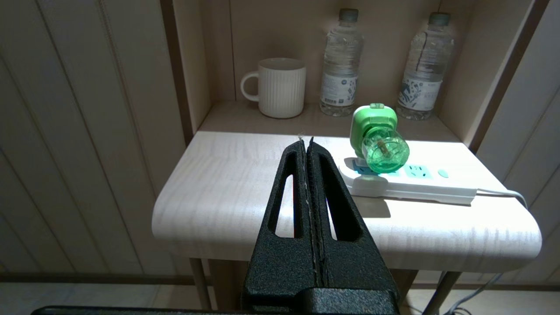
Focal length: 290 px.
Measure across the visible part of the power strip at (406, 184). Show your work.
Actual size ≈ 4.5 cm
Endpoints: (405, 198), (409, 164)
Size in pixels = √((409 - 405)² + (198 - 164)²) = 34 px
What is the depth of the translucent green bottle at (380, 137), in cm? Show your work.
Actual size ≈ 5.3 cm
Endpoints: (353, 148), (397, 131)
Size in pixels = √((397 - 353)² + (148 - 131)²) = 47 px
Depth = focal length × actual size / size in pixels = 290 × 5.3 / 47 = 32.7 cm
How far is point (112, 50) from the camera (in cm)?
60.6
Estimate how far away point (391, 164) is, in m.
0.298
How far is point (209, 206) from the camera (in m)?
0.348
